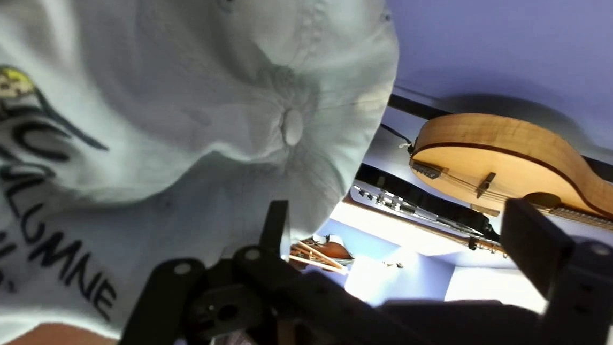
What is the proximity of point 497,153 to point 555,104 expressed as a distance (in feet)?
0.372

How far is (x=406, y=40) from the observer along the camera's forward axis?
57.1 cm

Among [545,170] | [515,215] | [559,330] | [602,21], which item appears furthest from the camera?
[545,170]

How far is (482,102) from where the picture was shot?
64.5cm

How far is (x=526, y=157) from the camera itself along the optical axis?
1.853 ft

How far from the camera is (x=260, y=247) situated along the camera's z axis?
0.119 meters

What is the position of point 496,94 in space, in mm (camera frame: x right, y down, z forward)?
(302, -124, 612)

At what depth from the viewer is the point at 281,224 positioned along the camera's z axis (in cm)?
13.4

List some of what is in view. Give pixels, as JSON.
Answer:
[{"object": "small cloth button", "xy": [292, 126]}]

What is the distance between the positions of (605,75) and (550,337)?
1.884 feet

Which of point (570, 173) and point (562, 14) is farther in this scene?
point (570, 173)

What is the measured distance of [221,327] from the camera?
0.115 m

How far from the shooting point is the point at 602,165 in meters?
0.654

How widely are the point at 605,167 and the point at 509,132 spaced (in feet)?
0.729

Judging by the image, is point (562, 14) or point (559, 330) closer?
point (559, 330)

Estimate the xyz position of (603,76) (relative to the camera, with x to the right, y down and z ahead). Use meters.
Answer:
(0.393, -0.128, 0.503)

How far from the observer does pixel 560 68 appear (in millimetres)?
511

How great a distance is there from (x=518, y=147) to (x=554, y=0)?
0.218 meters
